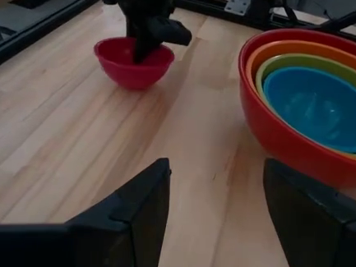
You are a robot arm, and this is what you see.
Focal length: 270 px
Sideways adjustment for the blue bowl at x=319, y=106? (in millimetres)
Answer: 168 mm to the right, roughly.
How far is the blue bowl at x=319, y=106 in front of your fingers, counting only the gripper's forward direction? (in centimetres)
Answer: 28 cm more.
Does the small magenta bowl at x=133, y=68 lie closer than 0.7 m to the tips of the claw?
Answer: yes
